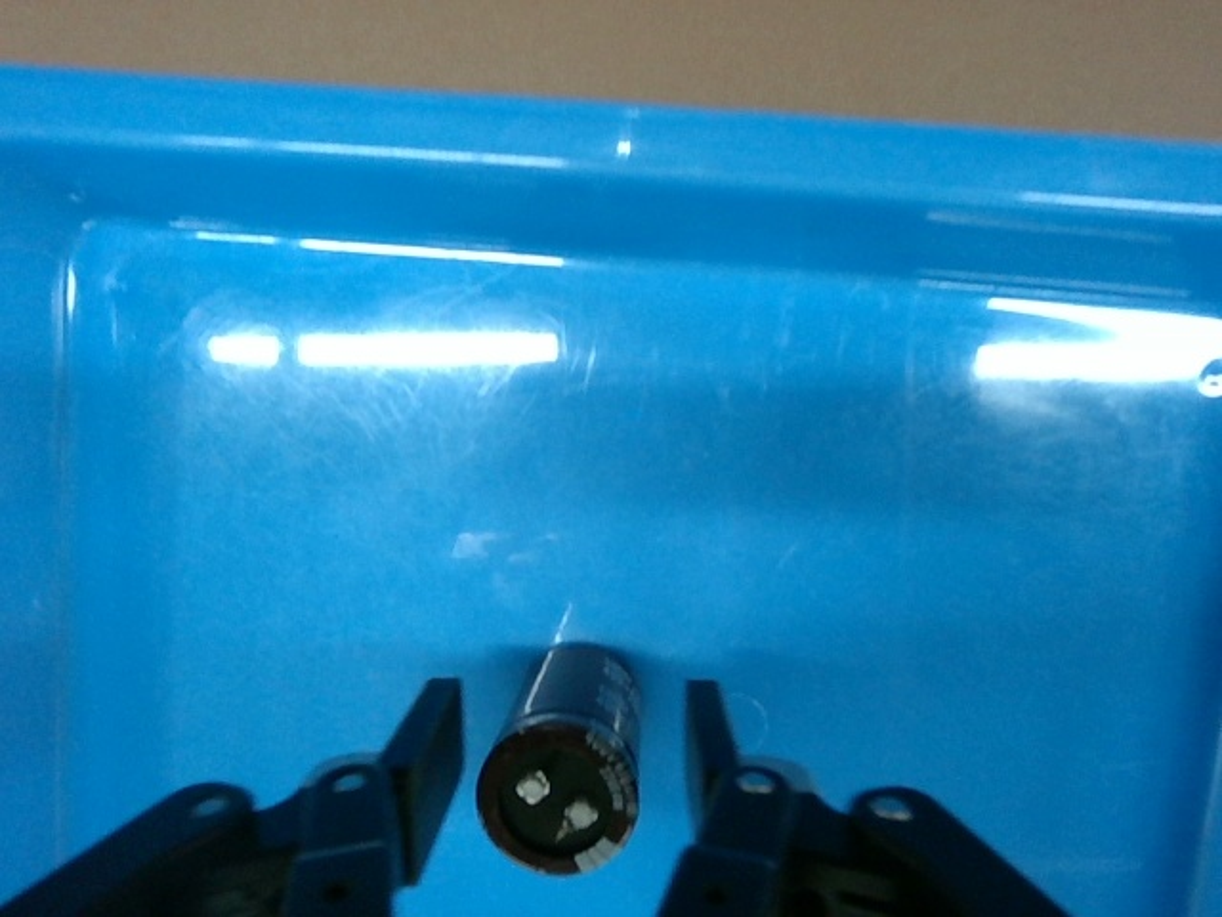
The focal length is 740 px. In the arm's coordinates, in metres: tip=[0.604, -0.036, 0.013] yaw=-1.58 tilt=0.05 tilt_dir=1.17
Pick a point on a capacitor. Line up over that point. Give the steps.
Capacitor: at (558, 797)
Going straight down, the gripper lands at: (570, 746)
Offset right in the picture ≈ 0.002 m
Offset up in the picture ≈ 0.006 m, after correcting for the viewing angle (in raw pixels, the point is below the landing spot)
Picture right, in the arm's axes = (cos(yaw), sin(yaw)) = (cos(-1.58), sin(-1.58)) = (-0.009, -1.000)
Picture up, in the arm's axes = (-sin(yaw), cos(yaw)) = (1.000, -0.009)
Move = offset right · picture right + offset up · picture up = 0.002 · (-0.009, -1.000) + 0.006 · (1.000, -0.009) = (0.006, -0.002) m
New position = tip + move = (0.604, -0.036) + (0.006, -0.002) = (0.610, -0.038) m
Distance to move = √(0.006² + (-0.002)²) = 0.006 m
Lined up to begin with (within 0.02 m)? 0.006 < 0.02, so yes
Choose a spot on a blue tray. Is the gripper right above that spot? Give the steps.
Blue tray: at (396, 390)
Going straight down, the gripper lands at: (570, 746)
Offset right in the picture ≈ -0.041 m
Offset up in the picture ≈ 0.081 m
Picture right, in the arm's axes = (cos(yaw), sin(yaw)) = (cos(-1.58), sin(-1.58)) = (-0.009, -1.000)
Picture up, in the arm's axes = (-sin(yaw), cos(yaw)) = (1.000, -0.009)
Move = offset right · picture right + offset up · picture up = -0.041 · (-0.009, -1.000) + 0.081 · (1.000, -0.009) = (0.081, 0.040) m
New position = tip + move = (0.604, -0.036) + (0.081, 0.040) = (0.685, 0.004) m
Distance to move = √(0.081² + 0.040²) = 0.090 m
Lined up (within 0.02 m)? 0.090 ≥ 0.02, so no
